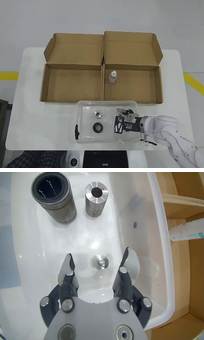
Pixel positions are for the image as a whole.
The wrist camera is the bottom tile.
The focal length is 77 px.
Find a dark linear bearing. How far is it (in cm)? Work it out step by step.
Position in the image: (53, 202)
Endpoints: (44, 209), (70, 183)
Apparent size = sqrt((70 - 44)**2 + (209 - 183)**2) = 37 px
Real size ~ 4.9 cm
Depth = focal length * real size / apparent size = 77 * 4.9 / 37 = 10.2 cm
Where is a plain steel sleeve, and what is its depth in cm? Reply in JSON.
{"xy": [95, 200], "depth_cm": 12.0}
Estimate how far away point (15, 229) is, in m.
0.146
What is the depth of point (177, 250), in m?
0.201
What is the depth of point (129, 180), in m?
0.115
